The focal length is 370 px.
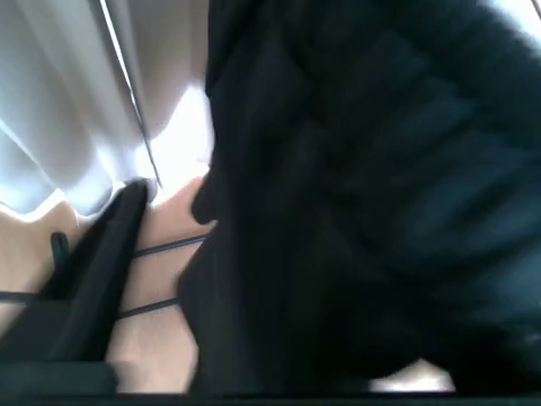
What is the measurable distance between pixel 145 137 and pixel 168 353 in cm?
65.4

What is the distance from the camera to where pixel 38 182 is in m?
0.973

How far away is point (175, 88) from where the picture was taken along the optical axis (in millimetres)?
751

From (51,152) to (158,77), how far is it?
0.320m

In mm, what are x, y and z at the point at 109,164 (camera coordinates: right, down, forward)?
(-450, -109, 998)

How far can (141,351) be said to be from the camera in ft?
3.483

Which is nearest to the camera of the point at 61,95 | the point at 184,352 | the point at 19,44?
the point at 19,44

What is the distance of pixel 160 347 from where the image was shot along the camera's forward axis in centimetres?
107.6

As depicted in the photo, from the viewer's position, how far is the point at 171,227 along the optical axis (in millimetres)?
1198

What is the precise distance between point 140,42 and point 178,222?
0.723m

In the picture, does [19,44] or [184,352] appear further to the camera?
[184,352]

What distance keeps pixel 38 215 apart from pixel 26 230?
59mm

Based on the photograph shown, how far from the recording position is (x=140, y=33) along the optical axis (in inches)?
21.67

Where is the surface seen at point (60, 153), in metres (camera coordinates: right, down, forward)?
(-0.481, -0.112, 0.803)

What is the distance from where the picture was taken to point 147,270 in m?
1.128

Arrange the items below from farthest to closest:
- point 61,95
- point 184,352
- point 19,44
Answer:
point 184,352 > point 61,95 > point 19,44

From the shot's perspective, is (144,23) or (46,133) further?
(46,133)

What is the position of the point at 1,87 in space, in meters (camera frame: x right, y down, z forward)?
(-0.441, -0.190, 0.566)

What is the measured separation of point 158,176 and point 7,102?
498 mm

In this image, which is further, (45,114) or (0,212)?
(0,212)

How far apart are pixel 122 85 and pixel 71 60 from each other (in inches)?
3.44

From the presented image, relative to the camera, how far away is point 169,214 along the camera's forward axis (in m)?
1.210

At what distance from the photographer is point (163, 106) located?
30.28 inches
